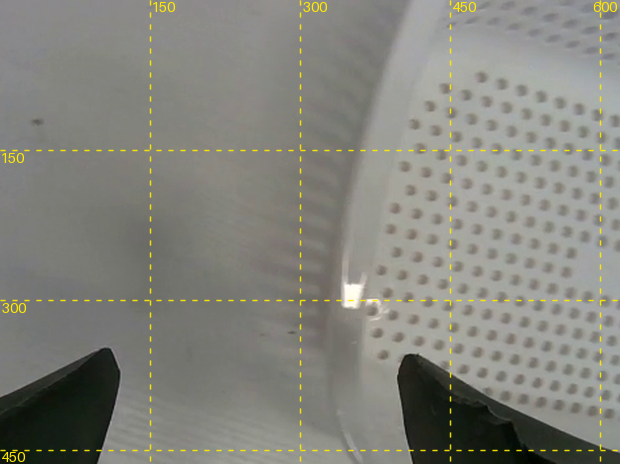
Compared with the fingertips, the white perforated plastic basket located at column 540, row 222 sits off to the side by 15 cm right.
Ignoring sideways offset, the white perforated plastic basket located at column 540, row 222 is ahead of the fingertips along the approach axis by 13 cm.
